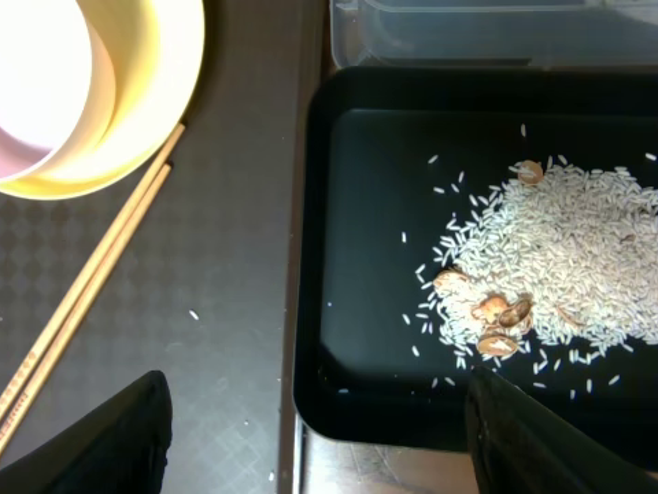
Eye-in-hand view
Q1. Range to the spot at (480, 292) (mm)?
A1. Roughly 254 millimeters

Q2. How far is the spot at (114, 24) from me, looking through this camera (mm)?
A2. Roughly 261 millimeters

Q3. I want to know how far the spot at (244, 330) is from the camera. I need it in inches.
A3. Roughly 10.4 inches

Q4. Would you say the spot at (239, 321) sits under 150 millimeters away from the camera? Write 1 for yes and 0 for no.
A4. 0

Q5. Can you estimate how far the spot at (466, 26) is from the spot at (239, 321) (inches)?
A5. Roughly 7.6 inches

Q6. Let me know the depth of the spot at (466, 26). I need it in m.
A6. Roughly 0.198 meters

